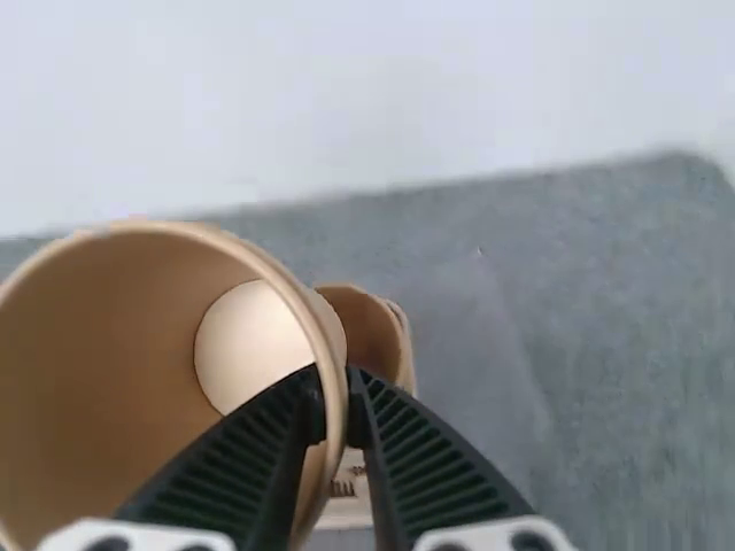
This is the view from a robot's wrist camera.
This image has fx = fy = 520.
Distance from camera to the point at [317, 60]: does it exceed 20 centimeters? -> yes
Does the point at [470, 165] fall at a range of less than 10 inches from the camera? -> no
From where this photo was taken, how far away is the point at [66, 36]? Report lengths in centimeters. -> 37.8 centimeters
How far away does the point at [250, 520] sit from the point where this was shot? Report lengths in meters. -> 0.081 meters
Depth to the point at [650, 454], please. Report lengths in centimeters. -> 37.6 centimeters
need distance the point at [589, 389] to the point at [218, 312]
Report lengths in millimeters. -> 319 millimeters
